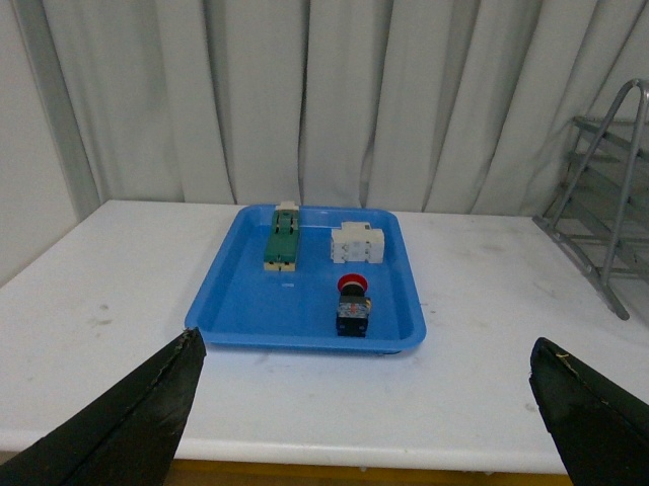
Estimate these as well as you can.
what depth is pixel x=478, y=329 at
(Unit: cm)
48.6 centimeters.
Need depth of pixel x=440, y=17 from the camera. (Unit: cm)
55.4 centimeters.
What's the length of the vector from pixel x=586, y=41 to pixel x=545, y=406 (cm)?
66.5 centimeters.
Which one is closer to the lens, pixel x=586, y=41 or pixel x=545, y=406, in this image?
Pixel x=545, y=406.
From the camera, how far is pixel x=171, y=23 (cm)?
57.0 centimeters.
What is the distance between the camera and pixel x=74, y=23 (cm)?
57.6 centimeters.
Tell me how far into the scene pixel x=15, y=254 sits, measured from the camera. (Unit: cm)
56.0 centimeters.
